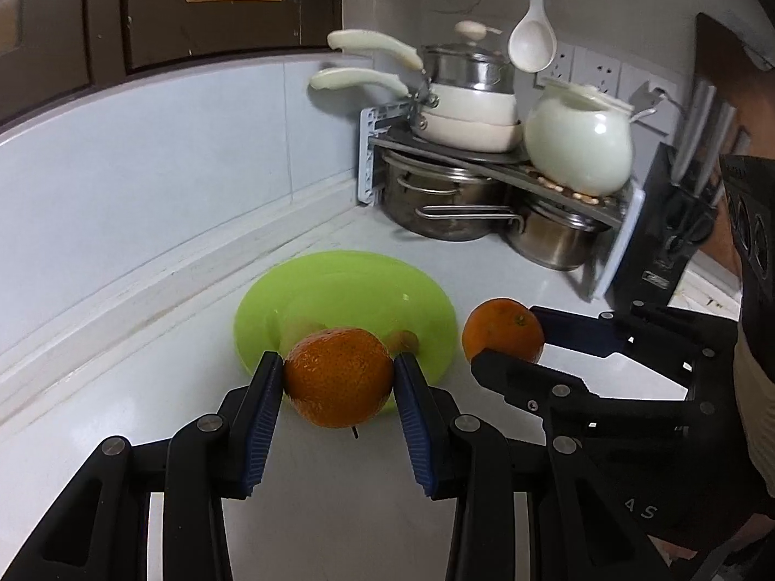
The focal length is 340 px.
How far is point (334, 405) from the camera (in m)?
0.102
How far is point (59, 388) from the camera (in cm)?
25.5
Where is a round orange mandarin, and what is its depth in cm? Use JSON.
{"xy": [337, 379], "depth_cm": 10.4}
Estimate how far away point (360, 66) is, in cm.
44.4
